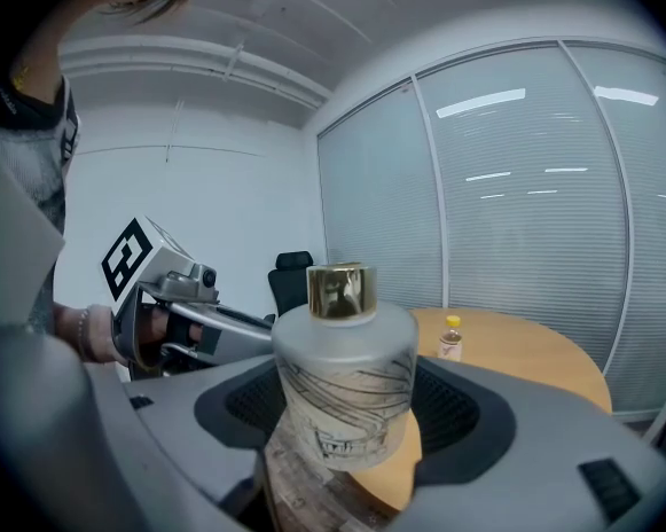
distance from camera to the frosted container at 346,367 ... 5.3 cm.
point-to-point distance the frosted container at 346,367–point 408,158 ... 125.3 cm.
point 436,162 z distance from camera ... 83.4 cm.
